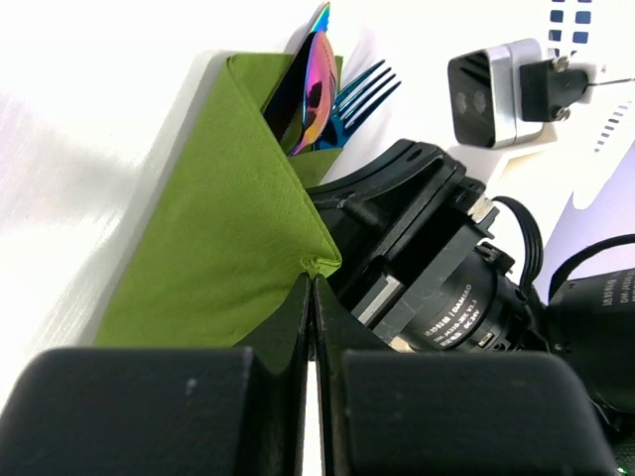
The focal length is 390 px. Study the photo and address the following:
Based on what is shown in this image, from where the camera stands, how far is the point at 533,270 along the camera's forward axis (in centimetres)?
18.8

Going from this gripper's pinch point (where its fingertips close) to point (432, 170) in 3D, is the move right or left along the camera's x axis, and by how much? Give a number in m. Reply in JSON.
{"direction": "right", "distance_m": 0.049}

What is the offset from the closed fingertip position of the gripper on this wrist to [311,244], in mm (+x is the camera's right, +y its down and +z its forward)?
(0, -17, 3)

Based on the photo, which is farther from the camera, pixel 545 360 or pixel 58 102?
pixel 58 102

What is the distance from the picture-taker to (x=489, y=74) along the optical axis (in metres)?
0.155

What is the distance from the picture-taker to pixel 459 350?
0.580ft

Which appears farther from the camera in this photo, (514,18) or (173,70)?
(514,18)

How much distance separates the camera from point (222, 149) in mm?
158

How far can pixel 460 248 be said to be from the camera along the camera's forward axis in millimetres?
151

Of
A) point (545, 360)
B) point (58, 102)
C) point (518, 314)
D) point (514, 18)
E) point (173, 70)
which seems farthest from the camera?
point (514, 18)

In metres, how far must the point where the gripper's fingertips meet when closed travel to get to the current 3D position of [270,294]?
0.019

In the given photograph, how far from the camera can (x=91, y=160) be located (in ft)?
0.477

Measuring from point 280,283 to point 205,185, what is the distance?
0.050m

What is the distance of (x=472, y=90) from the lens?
168 mm

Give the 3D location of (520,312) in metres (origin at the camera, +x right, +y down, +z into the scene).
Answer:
(0.094, 0.034, 0.180)

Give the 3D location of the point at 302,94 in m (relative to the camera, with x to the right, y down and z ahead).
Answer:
(-0.008, -0.071, 0.191)

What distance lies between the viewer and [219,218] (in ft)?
0.523

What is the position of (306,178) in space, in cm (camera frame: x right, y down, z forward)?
(-0.6, -3.2, 20.4)

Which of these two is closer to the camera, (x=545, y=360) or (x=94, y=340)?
(x=545, y=360)

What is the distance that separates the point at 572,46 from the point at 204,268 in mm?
446

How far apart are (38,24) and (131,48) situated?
2.8 centimetres

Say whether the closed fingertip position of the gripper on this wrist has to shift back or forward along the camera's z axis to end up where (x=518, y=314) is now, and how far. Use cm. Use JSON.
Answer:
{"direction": "forward", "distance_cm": 3.1}

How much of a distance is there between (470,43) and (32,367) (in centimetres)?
34.0

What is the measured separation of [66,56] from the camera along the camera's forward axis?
0.130 m

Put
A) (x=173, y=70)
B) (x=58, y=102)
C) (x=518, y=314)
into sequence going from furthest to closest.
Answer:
(x=518, y=314) > (x=173, y=70) > (x=58, y=102)

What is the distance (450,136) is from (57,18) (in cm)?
27.6

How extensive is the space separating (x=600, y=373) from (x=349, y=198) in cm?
12.0
